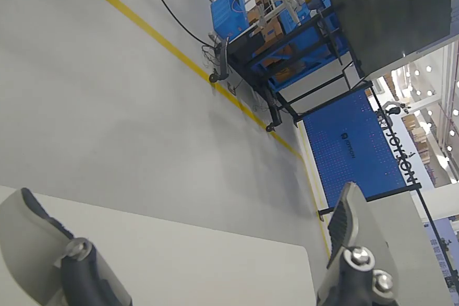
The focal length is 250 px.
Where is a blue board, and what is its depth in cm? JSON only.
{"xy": [351, 148], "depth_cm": 321.2}
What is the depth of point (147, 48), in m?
1.550
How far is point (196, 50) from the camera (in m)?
2.099
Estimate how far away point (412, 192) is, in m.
2.972
